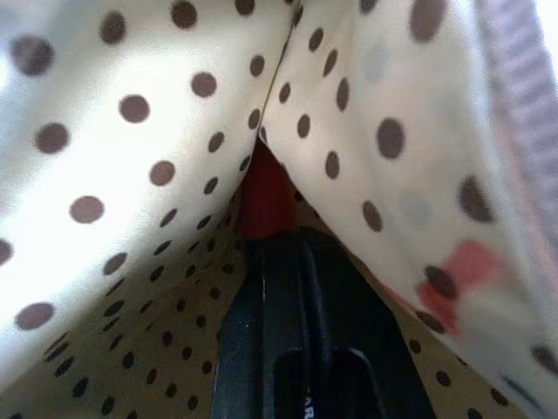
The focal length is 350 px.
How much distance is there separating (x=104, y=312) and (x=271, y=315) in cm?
3.5

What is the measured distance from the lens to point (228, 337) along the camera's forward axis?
60 millimetres

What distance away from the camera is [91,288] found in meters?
0.067

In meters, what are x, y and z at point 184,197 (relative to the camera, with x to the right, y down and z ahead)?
(-0.018, -0.002, 0.069)

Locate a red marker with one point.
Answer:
(266, 196)

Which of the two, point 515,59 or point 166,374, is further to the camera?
point 166,374

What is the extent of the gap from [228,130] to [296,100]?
0.015m

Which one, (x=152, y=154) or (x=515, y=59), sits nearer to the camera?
(x=515, y=59)

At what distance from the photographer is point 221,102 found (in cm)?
6.6

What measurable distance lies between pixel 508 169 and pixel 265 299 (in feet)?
0.140

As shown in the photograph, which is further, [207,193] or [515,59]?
[207,193]

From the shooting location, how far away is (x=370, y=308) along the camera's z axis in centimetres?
6.2

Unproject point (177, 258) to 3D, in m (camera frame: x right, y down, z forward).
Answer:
(-0.022, 0.011, 0.078)

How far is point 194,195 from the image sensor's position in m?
0.071

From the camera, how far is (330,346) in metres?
0.062

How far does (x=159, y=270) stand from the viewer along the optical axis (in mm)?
73

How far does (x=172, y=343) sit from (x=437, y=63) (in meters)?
0.094

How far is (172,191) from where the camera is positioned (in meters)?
0.066
